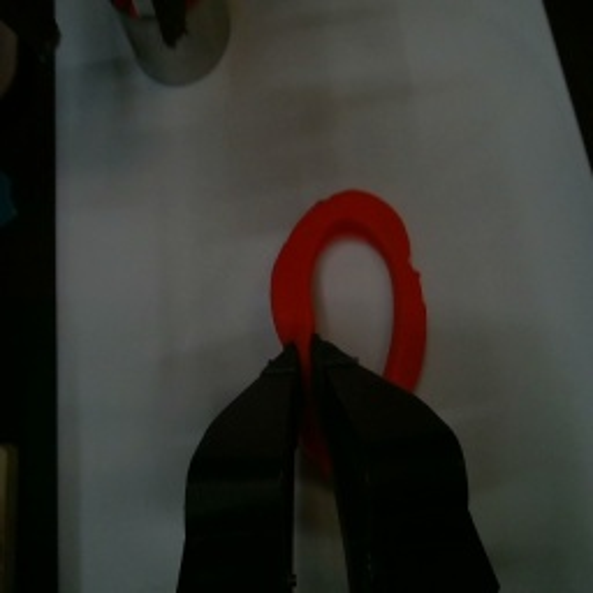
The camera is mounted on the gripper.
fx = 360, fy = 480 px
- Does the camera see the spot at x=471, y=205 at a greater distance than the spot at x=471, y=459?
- yes
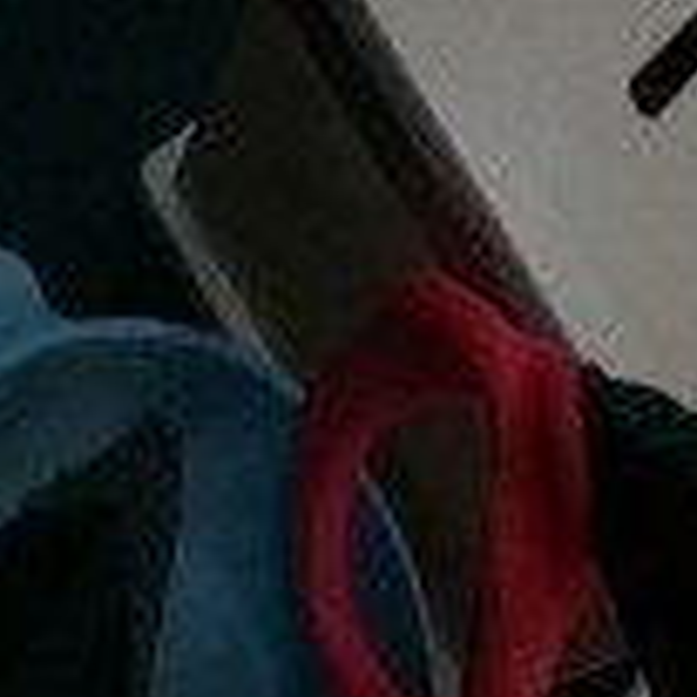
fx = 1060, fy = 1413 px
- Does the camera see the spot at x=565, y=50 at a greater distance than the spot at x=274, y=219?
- no
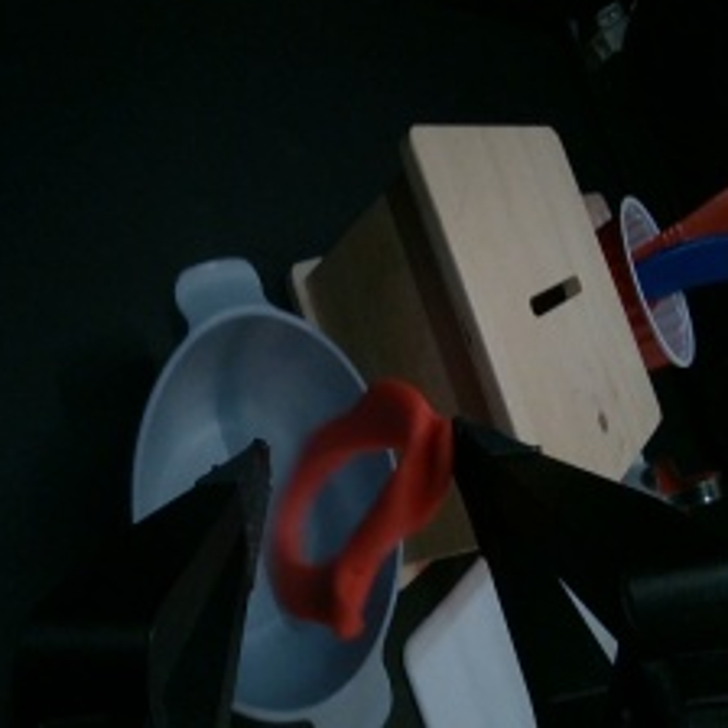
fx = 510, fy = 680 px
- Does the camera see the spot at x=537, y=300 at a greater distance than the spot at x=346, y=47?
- no
